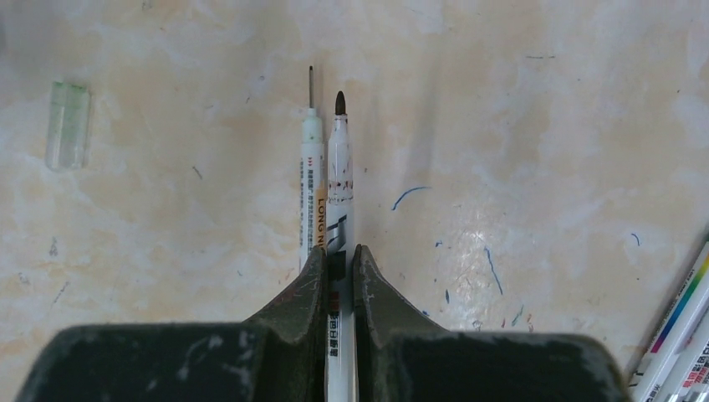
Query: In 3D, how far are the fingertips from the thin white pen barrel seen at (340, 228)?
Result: I estimate 1.7 centimeters.
